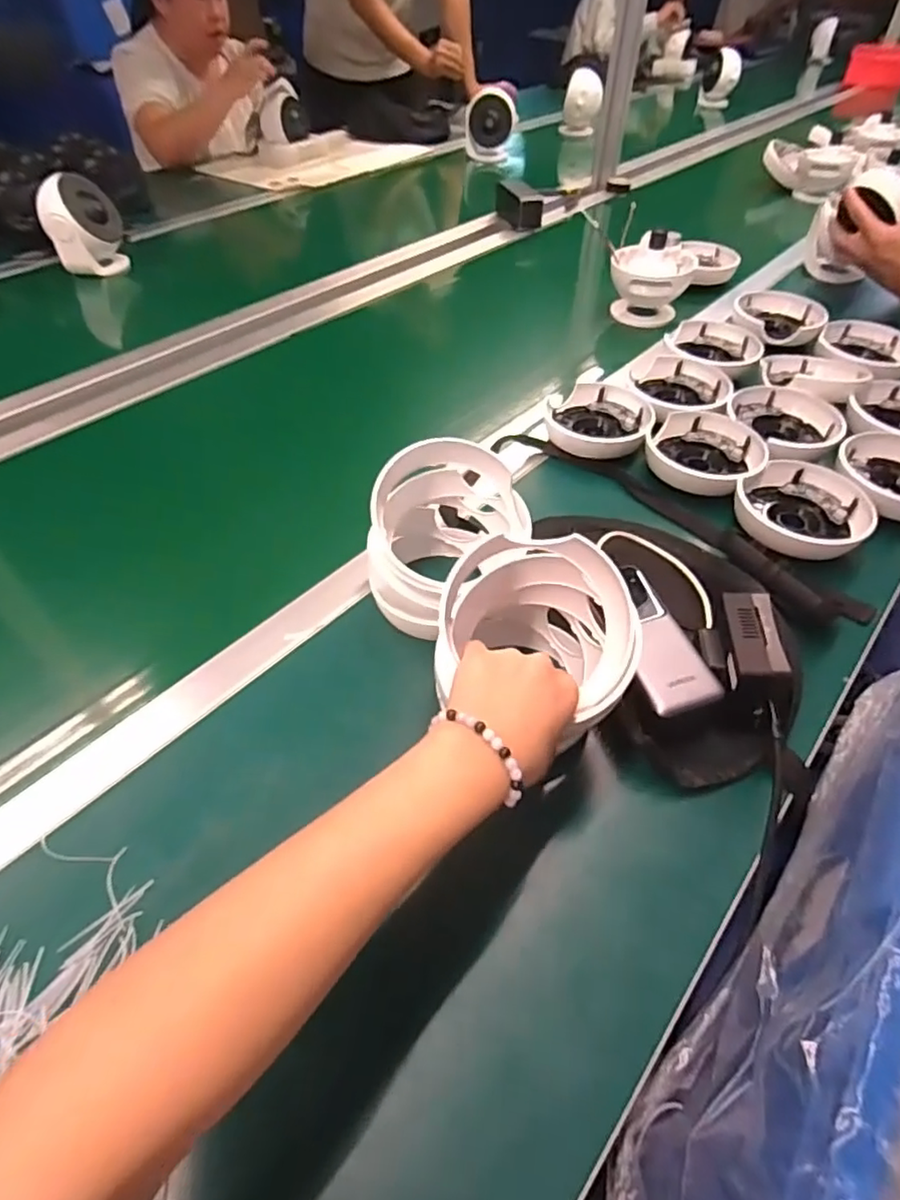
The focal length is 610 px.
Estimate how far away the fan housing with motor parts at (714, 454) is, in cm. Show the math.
Endpoints: (644, 454), (768, 454)
True size: about 12.9 cm
Size in the image = 768 - 644 = 124 px
Distance from the camera = focal length * true size / size in the image = 610 * 12.9 / 124 = 63.5 cm
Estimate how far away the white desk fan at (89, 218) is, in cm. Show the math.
Endpoints: (55, 173), (112, 277)
True size: about 19.5 cm
Size in the image = sqrt((112 - 55)^2 + (277 - 173)^2) = 119 px
Distance from the camera = focal length * true size / size in the image = 610 * 19.5 / 119 = 100.0 cm
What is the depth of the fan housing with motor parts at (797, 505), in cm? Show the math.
Endpoints: (734, 497), (877, 526)
True size: about 13.7 cm
Size in the image = sqrt((877 - 734)^2 + (526 - 497)^2) = 146 px
Distance from the camera = focal length * true size / size in the image = 610 * 13.7 / 146 = 57.2 cm
